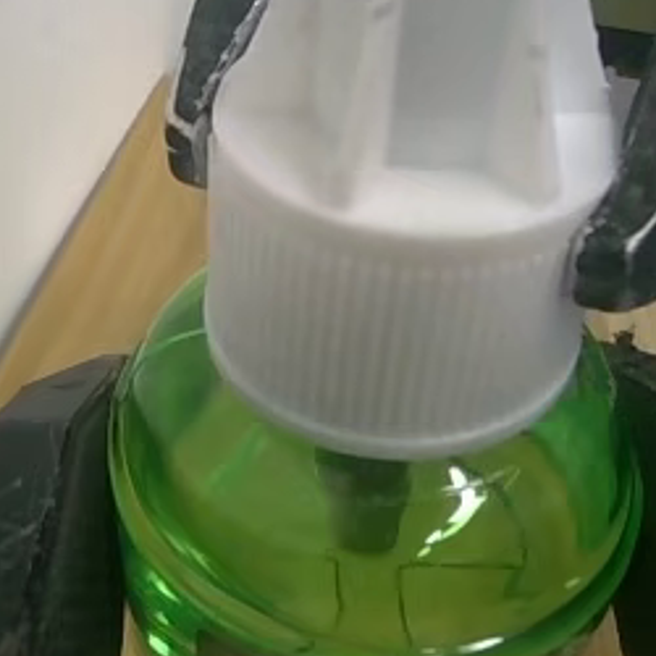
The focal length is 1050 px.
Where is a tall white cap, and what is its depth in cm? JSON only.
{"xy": [415, 153], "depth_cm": 6.0}
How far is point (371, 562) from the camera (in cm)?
6.9
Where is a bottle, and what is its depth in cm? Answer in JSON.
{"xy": [373, 478], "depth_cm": 6.8}
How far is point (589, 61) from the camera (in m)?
0.060
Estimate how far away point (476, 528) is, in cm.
6.9
